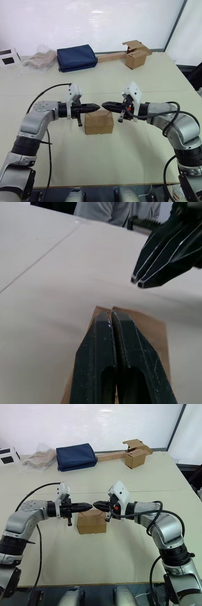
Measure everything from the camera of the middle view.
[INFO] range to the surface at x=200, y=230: 4.1 inches
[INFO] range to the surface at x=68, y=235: 17.3 inches
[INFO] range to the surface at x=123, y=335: 2.7 inches
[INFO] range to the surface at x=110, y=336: 2.7 inches
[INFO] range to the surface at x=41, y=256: 13.1 inches
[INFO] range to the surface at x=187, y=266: 4.0 inches
